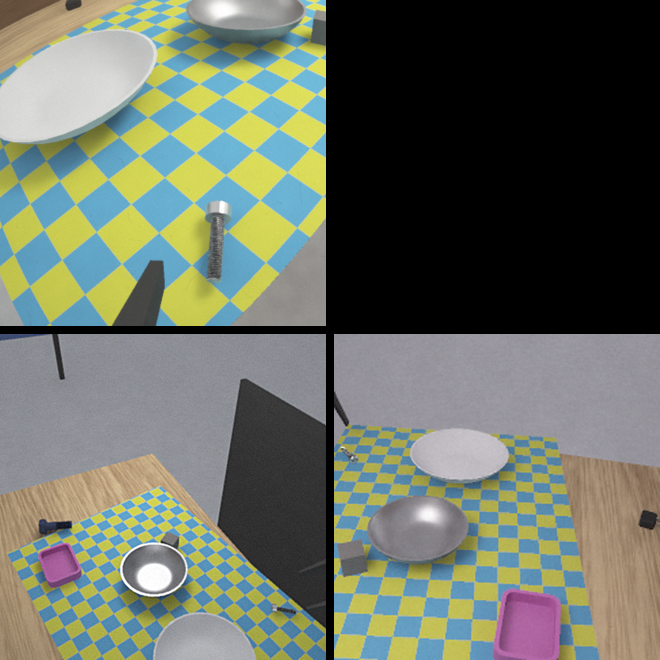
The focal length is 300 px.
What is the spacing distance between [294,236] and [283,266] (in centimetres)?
2.0

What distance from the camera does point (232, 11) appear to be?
0.336 meters

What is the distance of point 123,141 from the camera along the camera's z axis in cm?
23.2

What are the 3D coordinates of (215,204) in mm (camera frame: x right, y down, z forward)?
(29, 23, 164)

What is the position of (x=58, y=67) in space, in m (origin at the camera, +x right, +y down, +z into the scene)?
(-0.119, -0.104, 0.309)

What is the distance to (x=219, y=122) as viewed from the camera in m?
0.225

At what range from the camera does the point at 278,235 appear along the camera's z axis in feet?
0.522

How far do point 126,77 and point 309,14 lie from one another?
259 millimetres

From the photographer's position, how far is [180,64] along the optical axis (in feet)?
0.944

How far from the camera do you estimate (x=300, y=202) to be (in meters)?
0.169

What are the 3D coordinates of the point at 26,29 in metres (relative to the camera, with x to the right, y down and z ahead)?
(-0.258, -0.240, 0.478)

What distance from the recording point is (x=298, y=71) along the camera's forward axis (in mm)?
251

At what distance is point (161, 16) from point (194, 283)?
34.9 centimetres

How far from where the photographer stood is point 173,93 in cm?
25.9

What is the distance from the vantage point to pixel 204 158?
0.674 ft

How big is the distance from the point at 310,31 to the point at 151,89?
0.669ft

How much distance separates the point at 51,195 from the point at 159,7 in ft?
1.069
